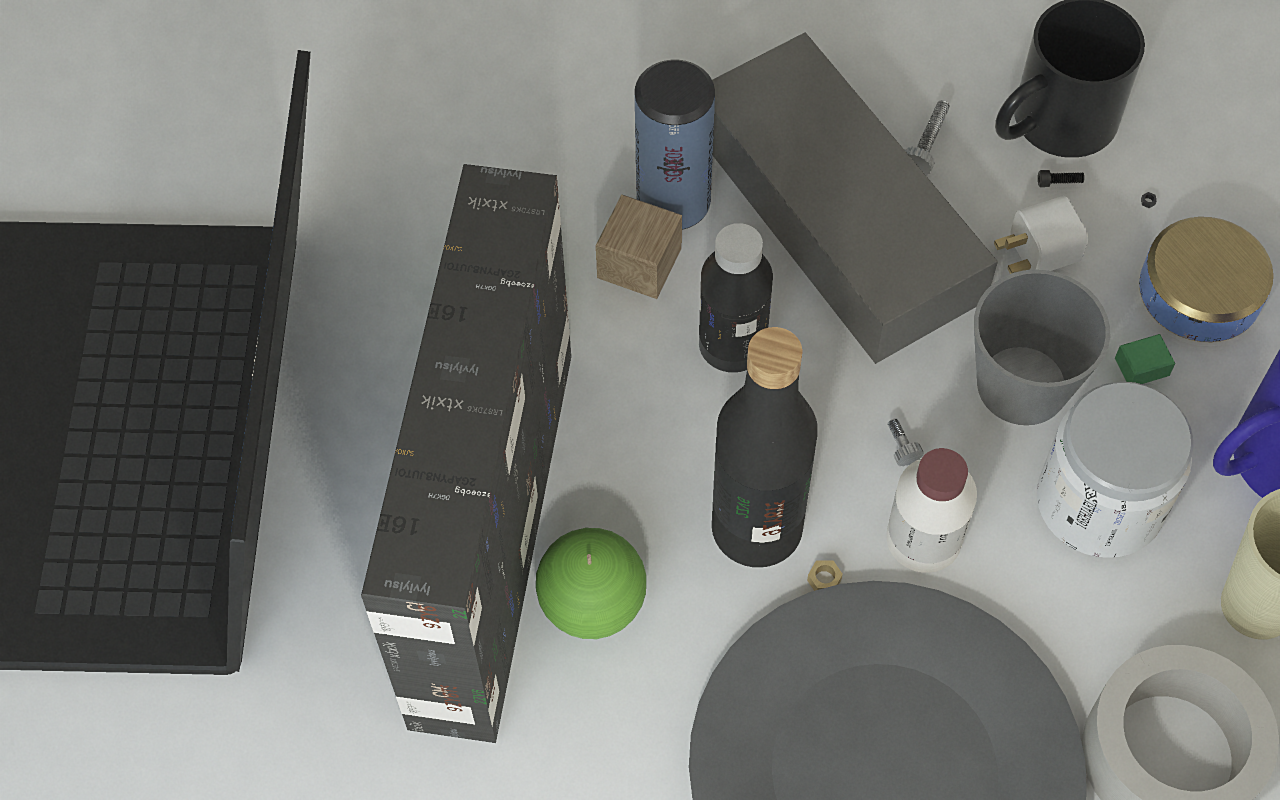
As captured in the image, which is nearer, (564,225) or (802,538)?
(802,538)

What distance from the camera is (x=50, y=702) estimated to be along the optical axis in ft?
4.077

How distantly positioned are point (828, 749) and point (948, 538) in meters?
0.151

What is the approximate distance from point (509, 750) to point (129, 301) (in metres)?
0.419

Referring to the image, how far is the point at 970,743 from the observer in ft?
4.004

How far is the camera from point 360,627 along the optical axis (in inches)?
49.79

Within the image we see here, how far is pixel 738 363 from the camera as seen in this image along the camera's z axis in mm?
1340

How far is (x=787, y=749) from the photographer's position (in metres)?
1.220

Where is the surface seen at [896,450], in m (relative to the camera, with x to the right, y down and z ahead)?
(0.171, 0.034, 1.321)

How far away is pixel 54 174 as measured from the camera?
1.434 m

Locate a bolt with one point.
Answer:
(929,138)

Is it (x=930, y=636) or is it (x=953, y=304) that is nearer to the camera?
(x=930, y=636)

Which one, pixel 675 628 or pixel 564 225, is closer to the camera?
pixel 675 628

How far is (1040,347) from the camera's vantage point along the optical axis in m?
1.348

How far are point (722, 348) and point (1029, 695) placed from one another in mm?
303

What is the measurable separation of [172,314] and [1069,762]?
2.184 feet

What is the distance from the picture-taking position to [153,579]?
4.159ft

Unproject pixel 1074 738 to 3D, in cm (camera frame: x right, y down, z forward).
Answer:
(26.5, 20.7, 120.8)
